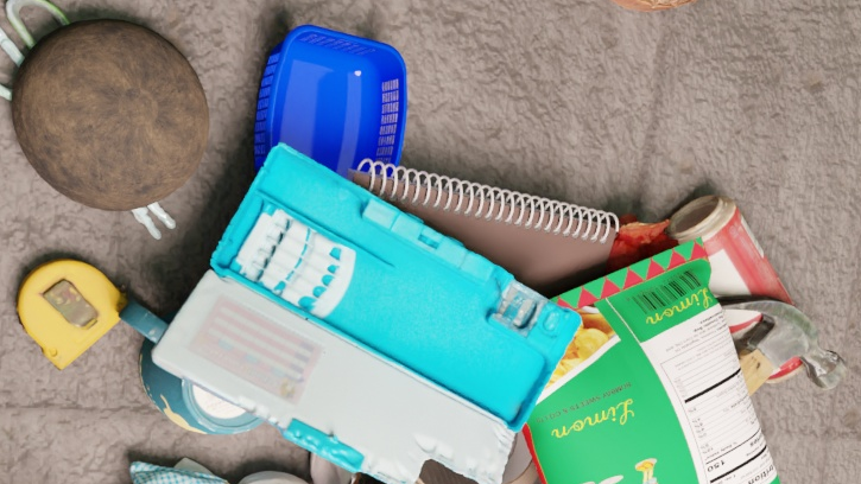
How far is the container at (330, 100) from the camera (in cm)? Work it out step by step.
Endpoints: (256, 103), (406, 103)
Physical span ≈ 10.3 cm
Apparent span = 406 − 256 = 150 px
Focal length ≈ 1090 px
Distance = focal length × physical span ÷ apparent span = 1090 × 10.3 ÷ 150 = 74.8 cm
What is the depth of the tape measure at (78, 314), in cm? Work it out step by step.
Endpoints: (30, 337), (104, 273)
Physical span ≈ 6.3 cm
Apparent span = √((104 − 30)² + (337 − 273)²) = 98 px
Distance = focal length × physical span ÷ apparent span = 1090 × 6.3 ÷ 98 = 70.1 cm
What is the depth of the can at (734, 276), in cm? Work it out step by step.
Endpoints: (689, 200), (797, 371)
Physical span ≈ 17.3 cm
Apparent span = √((797 − 689)² + (371 − 200)²) = 202 px
Distance = focal length × physical span ÷ apparent span = 1090 × 17.3 ÷ 202 = 93.4 cm
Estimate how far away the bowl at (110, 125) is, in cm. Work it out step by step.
Endpoints: (11, 114), (209, 114)
Physical span ≈ 12.4 cm
Apparent span = 209 − 11 = 198 px
Distance = focal length × physical span ÷ apparent span = 1090 × 12.4 ÷ 198 = 68.3 cm
